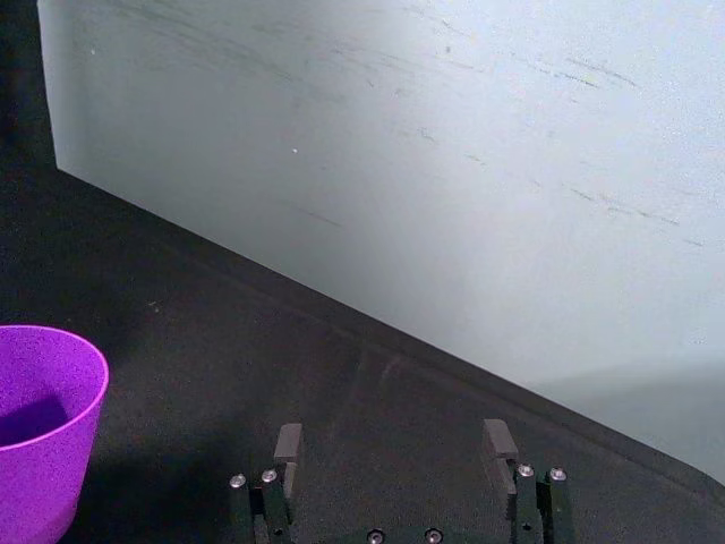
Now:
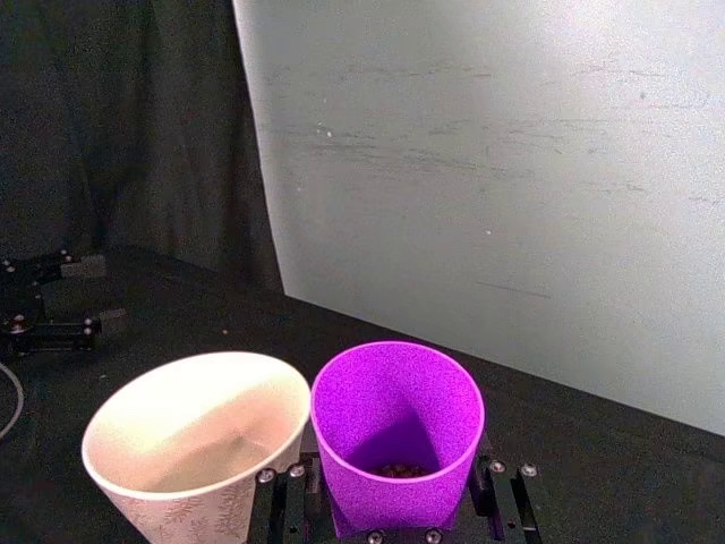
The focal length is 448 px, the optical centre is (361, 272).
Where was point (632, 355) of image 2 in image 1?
[398, 289]
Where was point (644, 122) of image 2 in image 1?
[445, 75]
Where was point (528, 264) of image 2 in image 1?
[326, 190]
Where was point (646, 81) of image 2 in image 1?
[454, 35]
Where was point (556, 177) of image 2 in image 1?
[365, 108]
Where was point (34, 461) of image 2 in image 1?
out of view
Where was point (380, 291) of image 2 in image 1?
[176, 193]
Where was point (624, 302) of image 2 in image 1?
[400, 240]
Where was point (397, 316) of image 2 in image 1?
[191, 223]
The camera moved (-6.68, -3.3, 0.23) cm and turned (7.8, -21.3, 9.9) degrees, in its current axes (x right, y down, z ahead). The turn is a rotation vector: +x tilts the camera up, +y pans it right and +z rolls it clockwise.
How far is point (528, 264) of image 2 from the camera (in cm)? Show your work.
Match in image 1: (326, 190)
Lens distortion: small
With the camera's turn undone = (326, 190) rotated by (-7.8, 21.3, -9.9) degrees = (486, 243)
Shift in x = 486 - 528 = -42 px
Pixels from centre = 486 - 361 = 125 px
Depth = (focal length × move right - pixels from centre × move ahead) / shift = (448 × (-6.68) - 125 × 0.23) / (-42) = (-2992.64 - 28.75) / (-42) = -3021.39 / (-42) = 71.9 cm
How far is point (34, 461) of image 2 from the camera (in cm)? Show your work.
Match in image 1: out of view, so can't triangulate
Depth ≈ 35.5 cm
